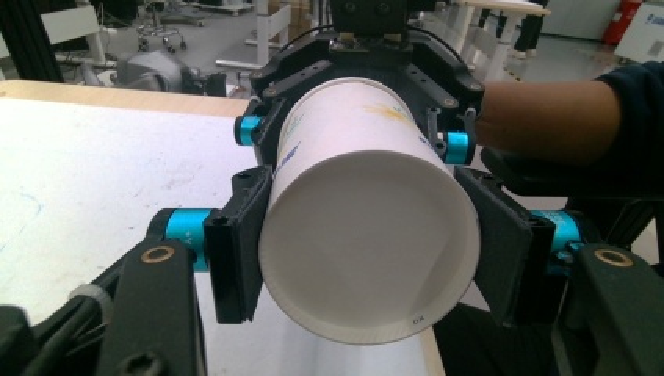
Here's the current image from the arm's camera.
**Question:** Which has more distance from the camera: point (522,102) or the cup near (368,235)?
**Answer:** point (522,102)

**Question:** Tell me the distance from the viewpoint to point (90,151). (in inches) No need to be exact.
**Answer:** around 14 in

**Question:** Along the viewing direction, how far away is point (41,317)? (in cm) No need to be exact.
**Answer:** around 21 cm

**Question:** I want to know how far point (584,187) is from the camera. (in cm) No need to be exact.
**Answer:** around 35 cm

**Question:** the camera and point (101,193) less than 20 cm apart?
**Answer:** nope

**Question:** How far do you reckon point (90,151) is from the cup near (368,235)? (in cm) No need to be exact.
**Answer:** around 39 cm

